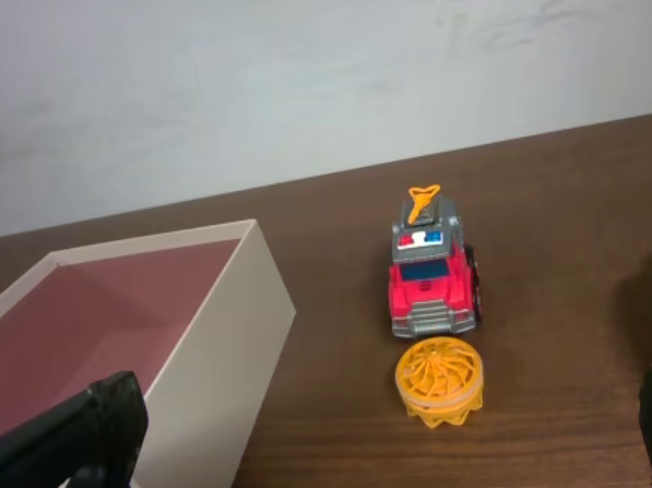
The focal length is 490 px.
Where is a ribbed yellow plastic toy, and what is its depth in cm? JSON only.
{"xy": [440, 365], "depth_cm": 28.5}
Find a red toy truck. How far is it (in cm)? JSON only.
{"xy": [434, 280], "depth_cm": 32.5}
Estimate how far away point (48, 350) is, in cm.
38.6
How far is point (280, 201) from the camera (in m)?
0.610
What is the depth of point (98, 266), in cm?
40.6
